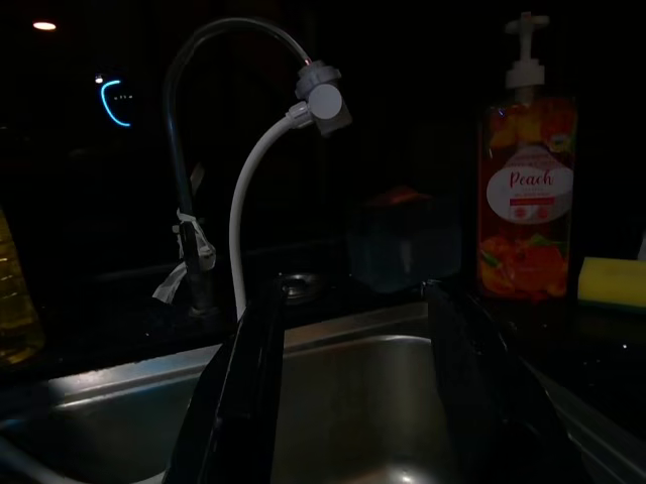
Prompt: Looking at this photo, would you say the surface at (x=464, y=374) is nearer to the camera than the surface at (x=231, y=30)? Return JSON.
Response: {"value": true}

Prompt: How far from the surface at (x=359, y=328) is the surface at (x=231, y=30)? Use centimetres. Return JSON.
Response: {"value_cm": 32.7}

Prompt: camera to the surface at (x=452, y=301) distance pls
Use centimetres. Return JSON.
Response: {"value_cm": 9.2}

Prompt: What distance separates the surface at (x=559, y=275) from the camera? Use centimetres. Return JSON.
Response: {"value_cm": 42.5}

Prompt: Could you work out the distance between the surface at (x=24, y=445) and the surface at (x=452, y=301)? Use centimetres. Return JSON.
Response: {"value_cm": 44.3}

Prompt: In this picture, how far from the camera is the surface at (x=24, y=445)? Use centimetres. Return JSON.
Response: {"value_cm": 36.8}

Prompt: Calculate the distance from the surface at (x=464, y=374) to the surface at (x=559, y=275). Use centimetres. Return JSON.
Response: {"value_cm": 41.1}

